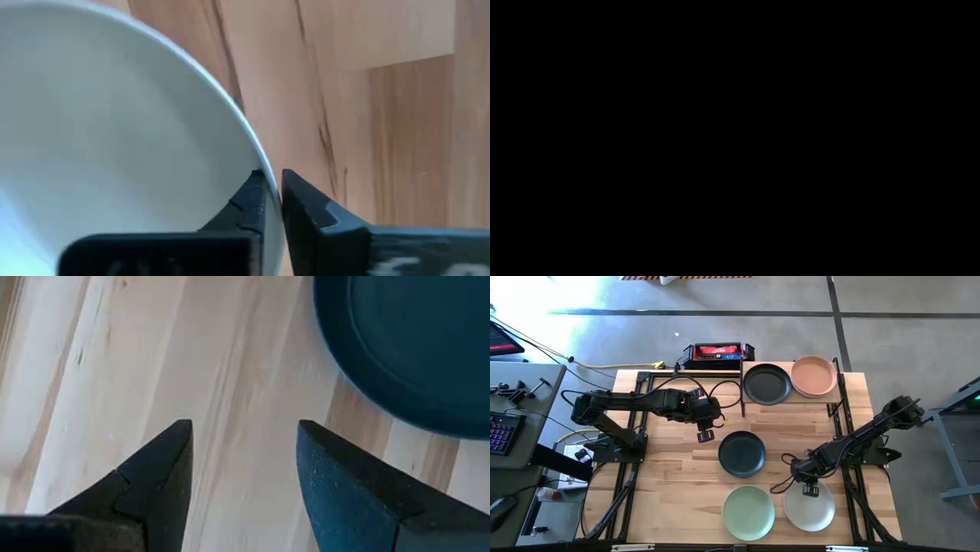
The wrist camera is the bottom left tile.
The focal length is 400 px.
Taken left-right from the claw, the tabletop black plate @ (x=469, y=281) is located 16.3 cm to the right.
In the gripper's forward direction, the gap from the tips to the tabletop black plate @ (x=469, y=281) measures 17.7 cm.
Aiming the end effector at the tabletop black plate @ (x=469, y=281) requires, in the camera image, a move up.
